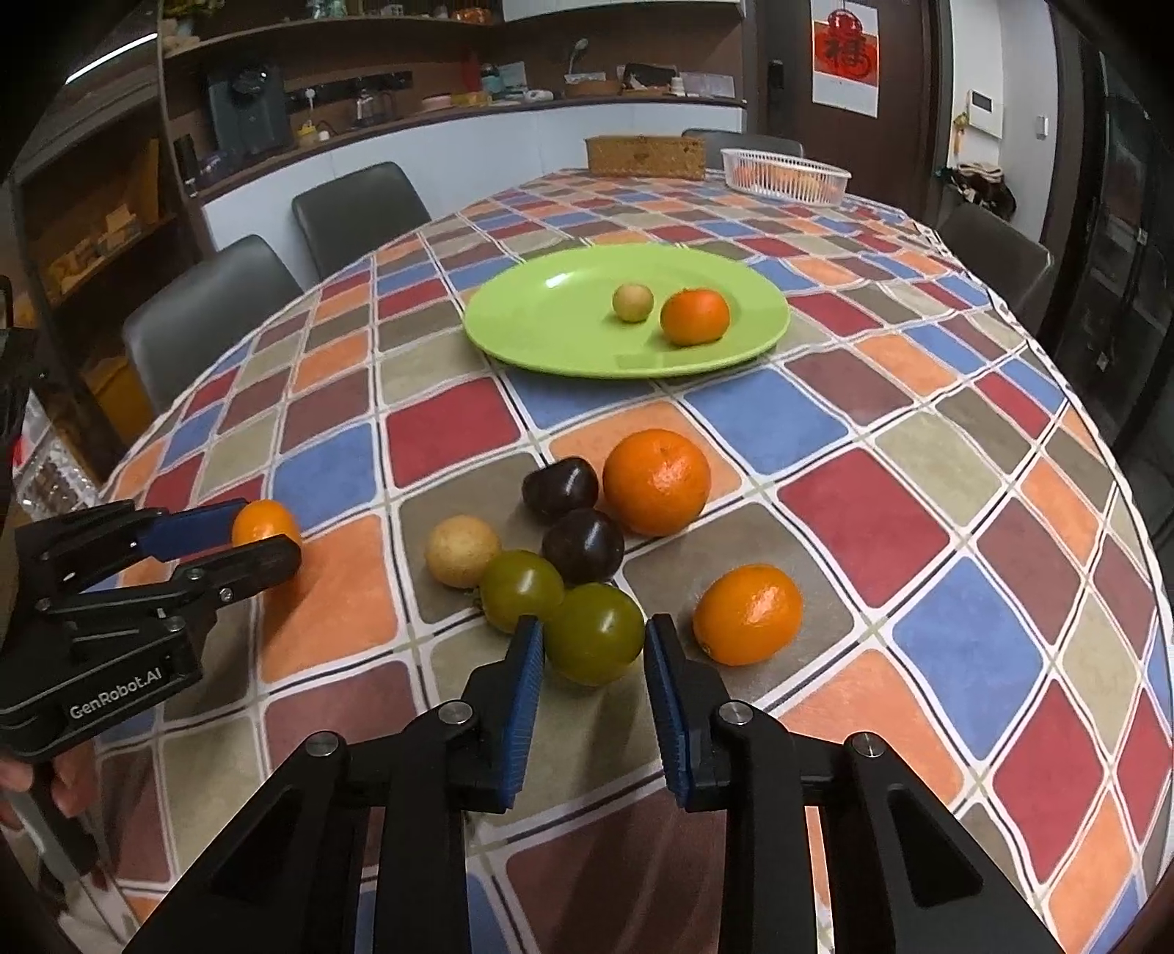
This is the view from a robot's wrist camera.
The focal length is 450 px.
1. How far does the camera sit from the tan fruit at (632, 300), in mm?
266
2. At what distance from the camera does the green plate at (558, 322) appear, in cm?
29
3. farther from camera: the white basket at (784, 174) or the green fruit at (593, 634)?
white basket
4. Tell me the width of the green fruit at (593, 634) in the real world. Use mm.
28
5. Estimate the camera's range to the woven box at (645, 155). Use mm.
740
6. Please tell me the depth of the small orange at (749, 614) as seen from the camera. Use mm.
124
